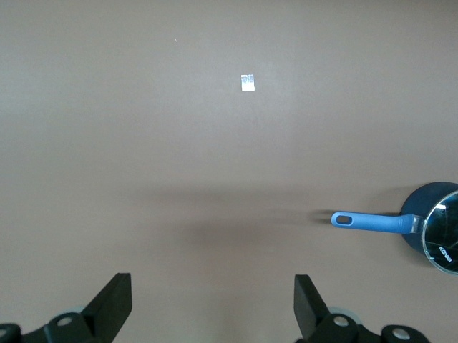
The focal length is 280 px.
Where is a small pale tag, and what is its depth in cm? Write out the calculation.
Pixel: (247, 83)
Edges: (247, 74), (248, 92)
Span in the image = sqrt((248 - 247)^2 + (92 - 74)^2) = 18 px
True span ≈ 3.4 cm
Depth = focal length * true span / span in the image = 280 * 3.4 / 18 = 52.9 cm
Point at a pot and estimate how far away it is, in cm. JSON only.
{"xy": [417, 210], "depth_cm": 52.2}
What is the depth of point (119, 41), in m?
0.531
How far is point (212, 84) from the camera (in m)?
0.541
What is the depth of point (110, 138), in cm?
56.1
